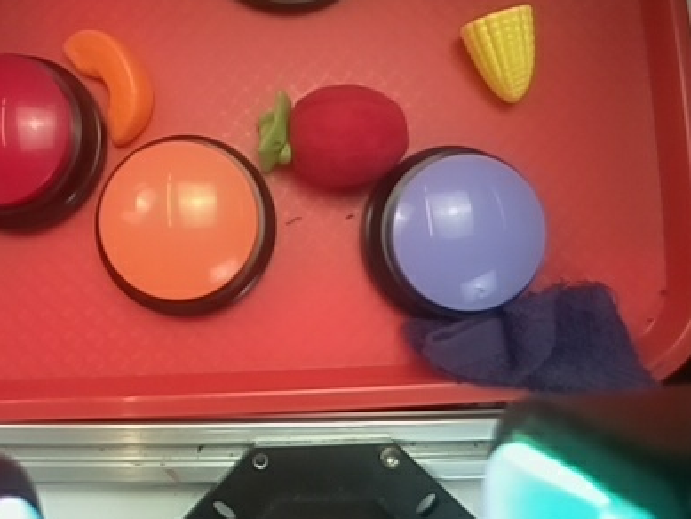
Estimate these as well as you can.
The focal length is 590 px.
Can I get the width of the corn, in centimeters?
-> 3.0 centimeters
How long is the corn physically?
[A] 4.2 centimeters
[B] 8.9 centimeters
-> A
depth from camera for the corn
[A] 27.7 centimeters
[B] 57.6 centimeters
[C] 119.8 centimeters
-> A
